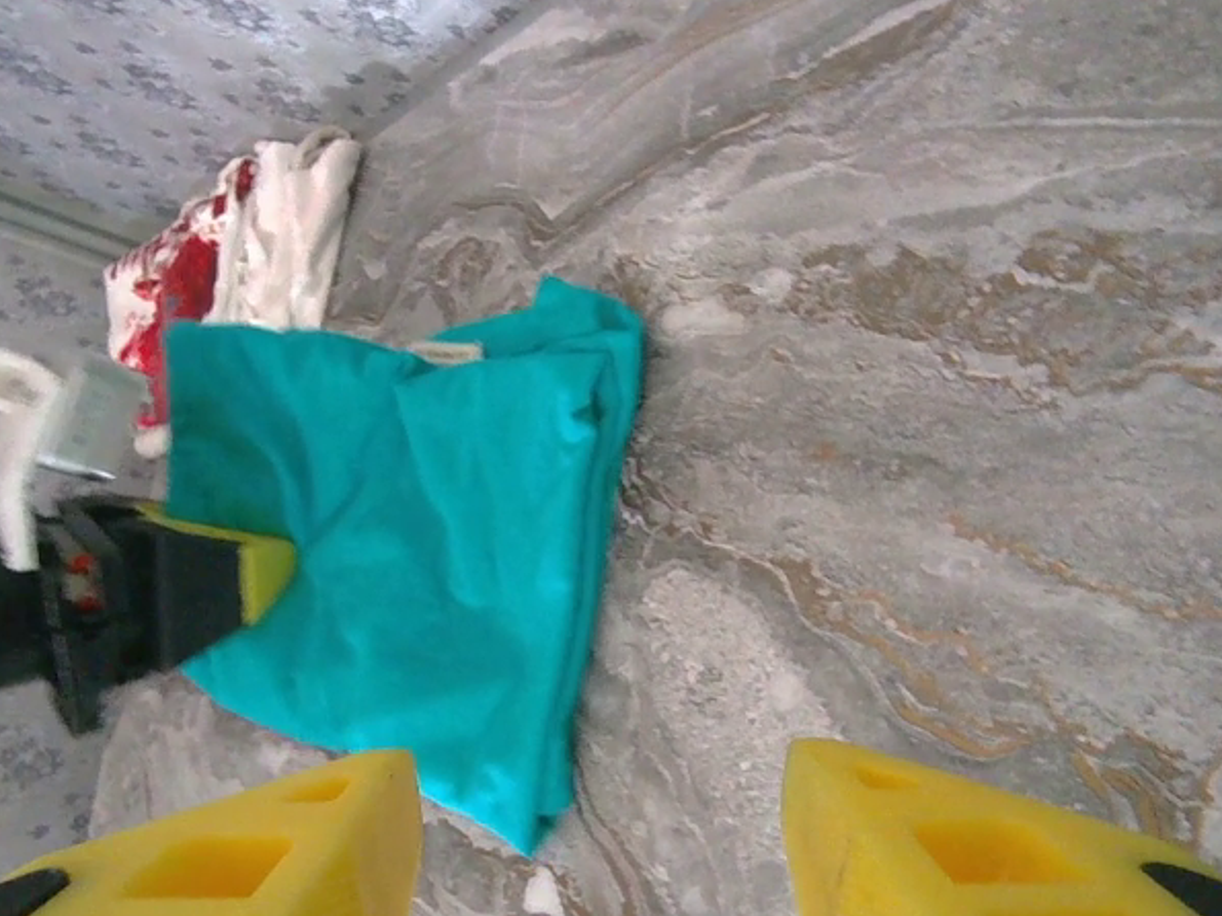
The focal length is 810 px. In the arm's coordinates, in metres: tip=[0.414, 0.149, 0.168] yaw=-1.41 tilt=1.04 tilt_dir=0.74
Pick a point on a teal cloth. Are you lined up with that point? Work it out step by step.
Teal cloth: at (440, 498)
Spot straight below the gripper: (1021, 773)
Error right in the image: about -0.191 m
Error up in the image: about 0.111 m
Image right, in the arm's axes = (cos(yaw), sin(yaw)) = (cos(-1.41), sin(-1.41)) = (0.160, -0.987)
Image up, in the arm's axes = (-sin(yaw), cos(yaw)) = (0.987, 0.160)
Move = error right * image right + error up * image up = -0.191 * (0.160, -0.987) + 0.111 * (0.987, 0.160) = (0.079, 0.206) m
New position = tip + move = (0.414, 0.149) + (0.079, 0.206) = (0.493, 0.355) m
Distance to move = sqrt(0.079^2 + 0.206^2) = 0.221 m
Lined up (within 0.02 m)? 0.221 >= 0.02, so no
